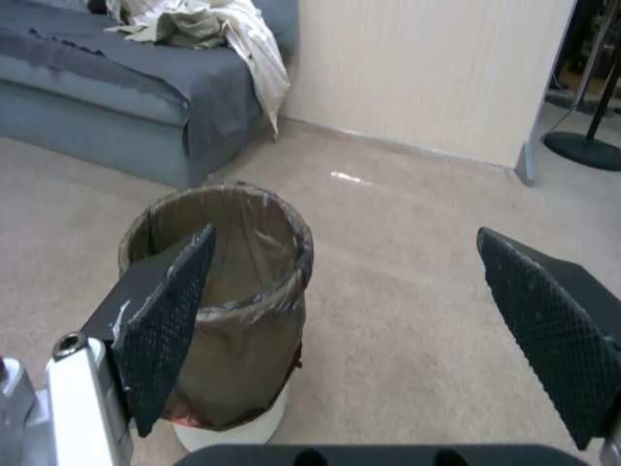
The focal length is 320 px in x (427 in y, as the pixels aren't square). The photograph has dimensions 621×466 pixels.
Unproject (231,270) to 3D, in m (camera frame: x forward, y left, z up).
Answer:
(0.573, 0.143, -0.042)

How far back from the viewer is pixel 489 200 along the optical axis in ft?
4.01

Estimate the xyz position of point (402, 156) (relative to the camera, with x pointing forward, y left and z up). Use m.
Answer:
(1.449, -0.409, 0.283)

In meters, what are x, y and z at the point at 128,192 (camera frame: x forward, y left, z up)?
(1.018, 0.589, 0.115)

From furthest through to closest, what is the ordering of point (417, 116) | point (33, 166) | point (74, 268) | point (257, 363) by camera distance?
point (417, 116), point (33, 166), point (74, 268), point (257, 363)

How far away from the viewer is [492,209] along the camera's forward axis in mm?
1179

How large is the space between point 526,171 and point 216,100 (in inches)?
50.68

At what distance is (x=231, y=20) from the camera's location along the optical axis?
3.928ft

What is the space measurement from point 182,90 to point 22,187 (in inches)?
22.64

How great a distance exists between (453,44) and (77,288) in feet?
4.88

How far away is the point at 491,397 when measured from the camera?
2.016 ft

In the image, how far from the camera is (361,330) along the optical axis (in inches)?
27.75

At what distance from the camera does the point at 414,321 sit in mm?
739

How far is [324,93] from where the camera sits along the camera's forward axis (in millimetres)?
1564

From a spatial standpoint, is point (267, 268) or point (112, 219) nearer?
point (267, 268)

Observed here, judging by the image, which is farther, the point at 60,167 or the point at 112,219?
the point at 60,167

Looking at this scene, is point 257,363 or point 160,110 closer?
point 257,363

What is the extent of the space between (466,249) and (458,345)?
13.62 inches

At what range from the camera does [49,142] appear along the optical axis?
115.3 centimetres

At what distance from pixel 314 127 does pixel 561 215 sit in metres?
1.07

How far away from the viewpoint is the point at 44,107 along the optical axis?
1.09 metres

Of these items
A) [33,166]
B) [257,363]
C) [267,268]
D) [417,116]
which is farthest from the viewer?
[417,116]

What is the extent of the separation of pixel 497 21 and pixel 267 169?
1.04 m
